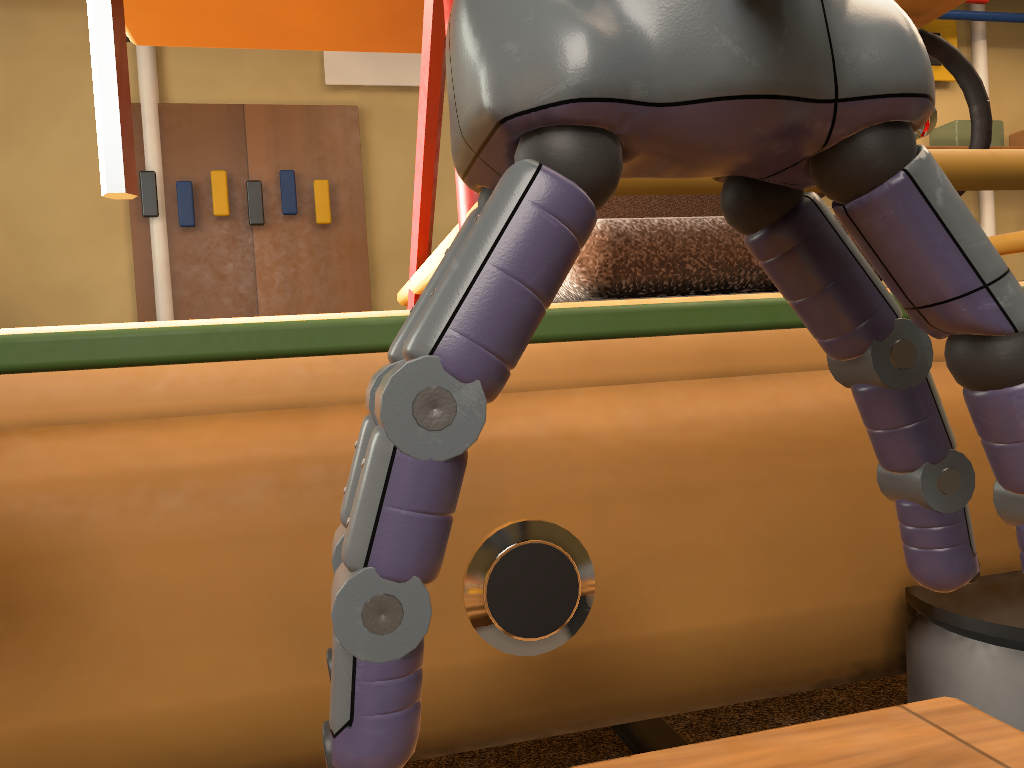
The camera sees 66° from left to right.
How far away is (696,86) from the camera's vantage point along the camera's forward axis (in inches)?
6.24

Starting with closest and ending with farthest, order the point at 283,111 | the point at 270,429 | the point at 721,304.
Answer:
the point at 721,304 < the point at 270,429 < the point at 283,111

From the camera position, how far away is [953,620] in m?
1.19

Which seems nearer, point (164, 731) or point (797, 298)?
point (797, 298)

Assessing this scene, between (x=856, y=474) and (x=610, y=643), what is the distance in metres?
0.49

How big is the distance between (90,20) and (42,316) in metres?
2.37

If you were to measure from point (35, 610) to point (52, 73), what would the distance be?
2.73 meters

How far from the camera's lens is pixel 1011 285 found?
0.18 metres

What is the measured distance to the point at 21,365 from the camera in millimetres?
794

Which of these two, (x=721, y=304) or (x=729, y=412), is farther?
(x=729, y=412)

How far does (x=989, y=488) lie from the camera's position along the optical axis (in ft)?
4.46

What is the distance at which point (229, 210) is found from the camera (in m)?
3.13

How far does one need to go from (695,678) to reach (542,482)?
41.7 centimetres

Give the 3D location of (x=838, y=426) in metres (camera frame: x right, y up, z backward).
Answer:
(0.546, -0.071, -1.314)

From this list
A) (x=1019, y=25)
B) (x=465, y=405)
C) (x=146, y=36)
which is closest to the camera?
(x=465, y=405)

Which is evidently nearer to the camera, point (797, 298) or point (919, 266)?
point (919, 266)

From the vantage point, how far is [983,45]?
3.92 metres

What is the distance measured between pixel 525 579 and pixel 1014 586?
0.93 meters

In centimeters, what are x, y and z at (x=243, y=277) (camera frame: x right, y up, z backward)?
(-107.5, 42.6, -314.5)

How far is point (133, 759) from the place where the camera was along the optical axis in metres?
1.07

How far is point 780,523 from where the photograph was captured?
49.90 inches

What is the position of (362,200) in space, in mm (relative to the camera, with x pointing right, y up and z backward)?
(-618, 759, -3249)

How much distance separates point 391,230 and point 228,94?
83.0 centimetres
